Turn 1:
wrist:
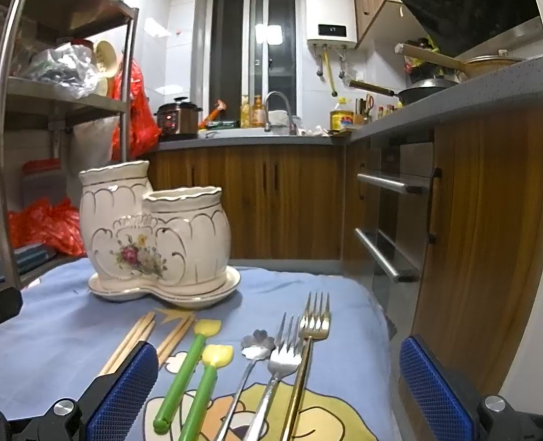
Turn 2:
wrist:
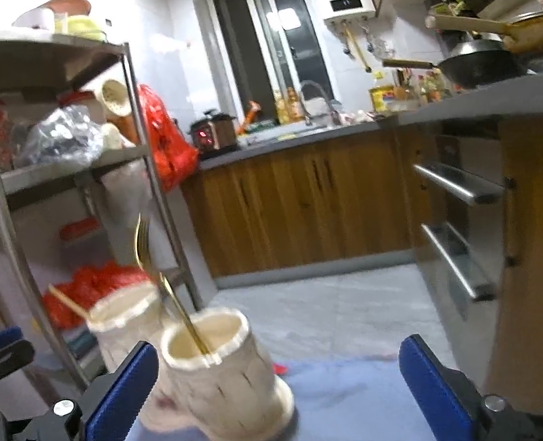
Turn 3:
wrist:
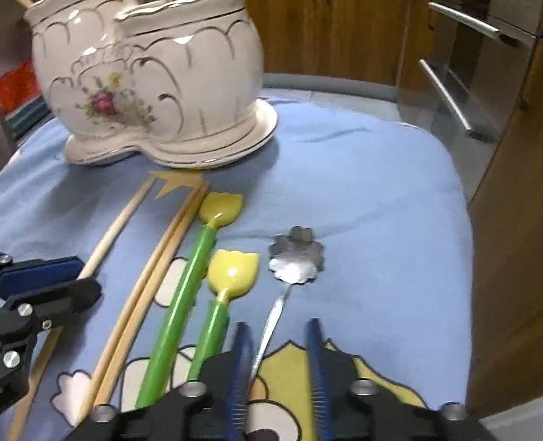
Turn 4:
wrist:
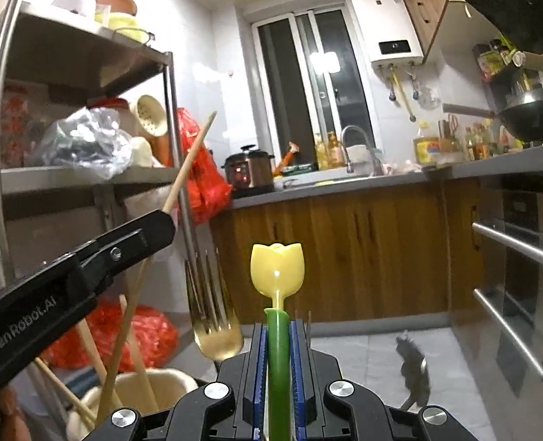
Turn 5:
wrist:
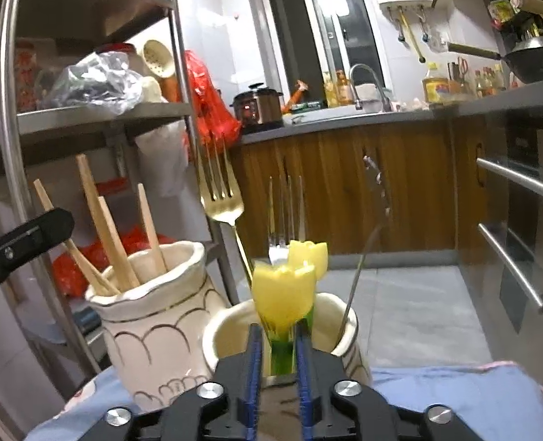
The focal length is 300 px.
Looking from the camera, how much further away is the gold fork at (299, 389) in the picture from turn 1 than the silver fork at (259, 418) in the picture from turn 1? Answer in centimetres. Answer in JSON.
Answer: {"estimate_cm": 2.6}
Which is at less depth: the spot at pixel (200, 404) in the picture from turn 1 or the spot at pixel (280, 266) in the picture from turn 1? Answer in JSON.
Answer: {"estimate": "spot at pixel (200, 404) in the picture from turn 1"}
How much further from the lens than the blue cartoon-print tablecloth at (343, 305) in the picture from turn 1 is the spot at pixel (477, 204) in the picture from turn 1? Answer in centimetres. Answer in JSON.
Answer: {"estimate_cm": 6.3}
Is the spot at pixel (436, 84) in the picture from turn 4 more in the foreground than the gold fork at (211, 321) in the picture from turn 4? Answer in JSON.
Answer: {"estimate": false}
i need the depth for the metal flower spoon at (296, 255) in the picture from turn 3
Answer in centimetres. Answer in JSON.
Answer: {"estimate_cm": 14.8}
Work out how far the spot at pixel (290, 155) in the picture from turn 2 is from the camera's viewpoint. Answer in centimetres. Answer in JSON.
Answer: {"estimate_cm": 149.7}
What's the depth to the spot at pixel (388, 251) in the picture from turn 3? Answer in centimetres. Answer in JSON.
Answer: {"estimate_cm": 15.0}
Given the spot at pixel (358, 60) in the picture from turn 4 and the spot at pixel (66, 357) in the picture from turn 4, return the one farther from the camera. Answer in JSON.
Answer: {"estimate": "spot at pixel (358, 60) in the picture from turn 4"}
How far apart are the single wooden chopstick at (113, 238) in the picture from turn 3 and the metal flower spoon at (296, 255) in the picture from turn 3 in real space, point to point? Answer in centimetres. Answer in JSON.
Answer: {"estimate_cm": 10.9}
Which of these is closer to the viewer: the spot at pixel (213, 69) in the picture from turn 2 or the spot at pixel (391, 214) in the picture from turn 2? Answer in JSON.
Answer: {"estimate": "spot at pixel (391, 214) in the picture from turn 2"}
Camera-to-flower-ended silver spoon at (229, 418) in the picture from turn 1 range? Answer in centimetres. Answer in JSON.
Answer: {"estimate_cm": 14.6}
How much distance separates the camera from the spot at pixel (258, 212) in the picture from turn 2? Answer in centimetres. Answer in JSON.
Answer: {"estimate_cm": 162.6}
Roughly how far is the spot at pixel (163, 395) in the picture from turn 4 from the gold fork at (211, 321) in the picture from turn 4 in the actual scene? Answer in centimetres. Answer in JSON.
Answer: {"estimate_cm": 6.1}
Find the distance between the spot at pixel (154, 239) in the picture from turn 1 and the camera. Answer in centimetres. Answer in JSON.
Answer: {"estimate_cm": 24.6}
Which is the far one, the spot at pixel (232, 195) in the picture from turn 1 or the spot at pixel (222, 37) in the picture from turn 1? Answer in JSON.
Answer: {"estimate": "spot at pixel (222, 37) in the picture from turn 1"}
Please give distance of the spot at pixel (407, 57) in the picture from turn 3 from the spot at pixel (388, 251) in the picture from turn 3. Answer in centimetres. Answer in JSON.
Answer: {"estimate_cm": 134.6}
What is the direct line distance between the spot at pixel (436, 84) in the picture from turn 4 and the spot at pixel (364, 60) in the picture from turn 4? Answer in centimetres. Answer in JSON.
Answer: {"estimate_cm": 54.0}
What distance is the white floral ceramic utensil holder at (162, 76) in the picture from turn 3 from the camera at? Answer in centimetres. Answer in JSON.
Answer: {"estimate_cm": 13.7}
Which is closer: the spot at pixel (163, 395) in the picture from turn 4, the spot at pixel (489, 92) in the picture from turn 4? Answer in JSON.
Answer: {"estimate": "spot at pixel (163, 395) in the picture from turn 4"}
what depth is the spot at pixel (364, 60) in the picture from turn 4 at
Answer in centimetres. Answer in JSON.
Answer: {"estimate_cm": 185.5}
